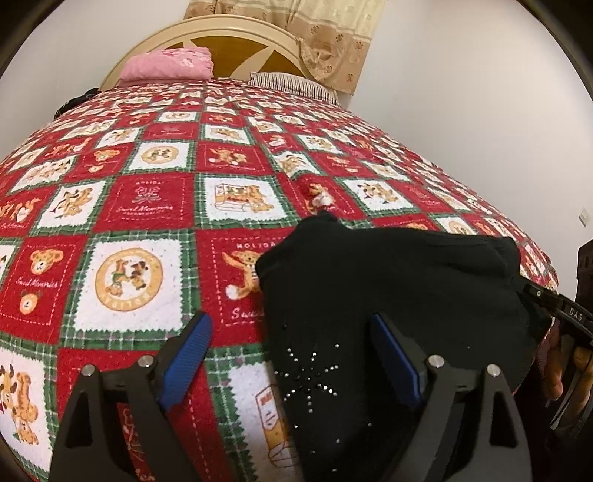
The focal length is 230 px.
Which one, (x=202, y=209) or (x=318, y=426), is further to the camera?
(x=202, y=209)

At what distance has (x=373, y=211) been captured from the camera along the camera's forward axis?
0.769ft

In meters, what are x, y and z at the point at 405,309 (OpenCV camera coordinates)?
(0.069, 0.034, 0.119)

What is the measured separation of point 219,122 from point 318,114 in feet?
1.562

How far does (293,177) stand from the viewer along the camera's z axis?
0.269 metres

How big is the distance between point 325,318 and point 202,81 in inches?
55.08

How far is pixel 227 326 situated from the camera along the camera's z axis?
0.119 meters

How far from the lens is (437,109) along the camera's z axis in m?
1.290

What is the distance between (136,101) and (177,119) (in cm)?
42.5

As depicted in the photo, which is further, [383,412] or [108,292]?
[108,292]

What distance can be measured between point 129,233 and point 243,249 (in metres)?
0.094

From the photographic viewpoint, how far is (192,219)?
6.84 inches

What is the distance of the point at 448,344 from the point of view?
0.105 m

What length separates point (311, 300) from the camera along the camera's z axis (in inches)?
4.62

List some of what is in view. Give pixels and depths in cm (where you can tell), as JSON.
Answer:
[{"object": "pink pillow", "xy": [166, 64]}, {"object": "striped pillow", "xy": [296, 85], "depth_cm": 118.6}, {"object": "cream headboard", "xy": [237, 37]}, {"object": "black pants", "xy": [389, 289], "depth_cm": 12.4}]

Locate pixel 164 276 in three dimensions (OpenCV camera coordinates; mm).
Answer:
(-80, 15, 129)

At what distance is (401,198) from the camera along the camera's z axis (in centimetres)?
26.8

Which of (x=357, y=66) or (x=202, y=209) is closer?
(x=202, y=209)
